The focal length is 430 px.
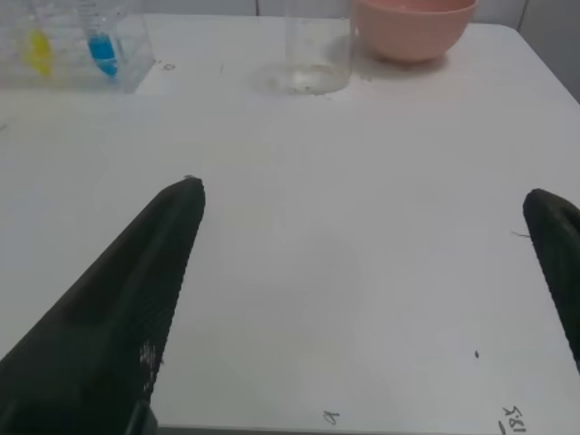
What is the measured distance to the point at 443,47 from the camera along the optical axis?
484mm

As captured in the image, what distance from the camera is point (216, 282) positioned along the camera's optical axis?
0.927ft

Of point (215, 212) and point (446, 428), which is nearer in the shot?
point (446, 428)

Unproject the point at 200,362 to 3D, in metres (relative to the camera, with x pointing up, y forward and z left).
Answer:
(-0.079, 0.242, 0.048)

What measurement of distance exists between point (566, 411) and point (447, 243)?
12.5 centimetres

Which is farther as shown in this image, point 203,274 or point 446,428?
point 203,274

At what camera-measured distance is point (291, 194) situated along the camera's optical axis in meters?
0.345

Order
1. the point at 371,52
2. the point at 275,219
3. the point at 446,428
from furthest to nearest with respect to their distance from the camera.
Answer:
1. the point at 371,52
2. the point at 275,219
3. the point at 446,428

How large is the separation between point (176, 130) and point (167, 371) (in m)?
0.251

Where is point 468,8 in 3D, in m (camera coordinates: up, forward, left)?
(0.226, 0.451, -0.194)

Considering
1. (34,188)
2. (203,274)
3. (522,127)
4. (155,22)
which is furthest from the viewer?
(155,22)

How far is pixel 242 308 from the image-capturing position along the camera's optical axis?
267 millimetres

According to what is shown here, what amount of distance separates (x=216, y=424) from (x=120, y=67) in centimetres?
39.4

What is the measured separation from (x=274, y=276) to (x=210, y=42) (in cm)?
41.7

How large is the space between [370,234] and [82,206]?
220 millimetres

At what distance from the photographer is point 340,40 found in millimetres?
483

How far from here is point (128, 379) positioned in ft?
0.264

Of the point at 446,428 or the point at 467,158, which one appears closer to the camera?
the point at 446,428

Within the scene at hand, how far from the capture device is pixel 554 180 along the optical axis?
347mm

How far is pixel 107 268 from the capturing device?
0.294 feet

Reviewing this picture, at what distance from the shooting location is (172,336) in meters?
0.255

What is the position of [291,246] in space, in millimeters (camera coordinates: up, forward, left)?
(-20, 304, -2)

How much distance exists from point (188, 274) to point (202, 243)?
27 millimetres
